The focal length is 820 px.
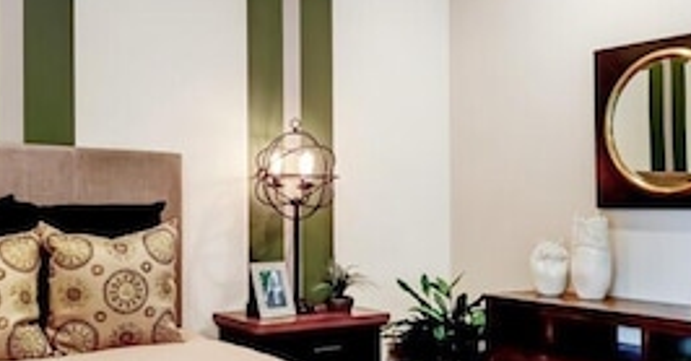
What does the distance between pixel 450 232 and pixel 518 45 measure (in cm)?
110

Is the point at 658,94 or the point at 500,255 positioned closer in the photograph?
the point at 658,94

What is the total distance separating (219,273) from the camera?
3796mm

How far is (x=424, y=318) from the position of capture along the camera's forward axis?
4.01 meters

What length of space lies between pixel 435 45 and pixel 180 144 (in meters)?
1.66

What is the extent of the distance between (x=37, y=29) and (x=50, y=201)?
690mm

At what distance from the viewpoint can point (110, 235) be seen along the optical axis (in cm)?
310

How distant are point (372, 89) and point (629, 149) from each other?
4.51ft

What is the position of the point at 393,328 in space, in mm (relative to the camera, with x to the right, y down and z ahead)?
(256, 782, 4323)

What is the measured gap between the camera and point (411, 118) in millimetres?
4512

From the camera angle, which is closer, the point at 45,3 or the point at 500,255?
the point at 45,3

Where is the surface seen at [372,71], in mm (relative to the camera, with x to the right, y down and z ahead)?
(147, -576, 4377)

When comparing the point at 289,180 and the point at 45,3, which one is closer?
the point at 45,3

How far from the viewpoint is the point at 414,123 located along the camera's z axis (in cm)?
452

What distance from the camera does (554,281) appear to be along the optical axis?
3.72 meters

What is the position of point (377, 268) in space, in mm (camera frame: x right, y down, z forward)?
(174, 468, 4335)

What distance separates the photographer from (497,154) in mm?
4343

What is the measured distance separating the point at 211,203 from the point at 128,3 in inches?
37.2

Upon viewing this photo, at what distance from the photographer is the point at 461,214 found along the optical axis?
15.0 feet

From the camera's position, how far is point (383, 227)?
14.3 ft

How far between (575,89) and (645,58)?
421mm
